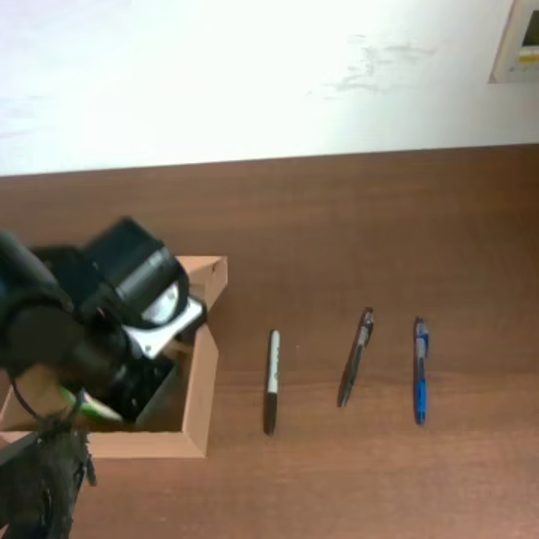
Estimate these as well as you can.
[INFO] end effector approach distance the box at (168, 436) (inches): 11.6
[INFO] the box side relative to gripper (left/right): left
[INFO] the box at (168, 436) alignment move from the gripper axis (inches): 6.0 left; 11.0 down
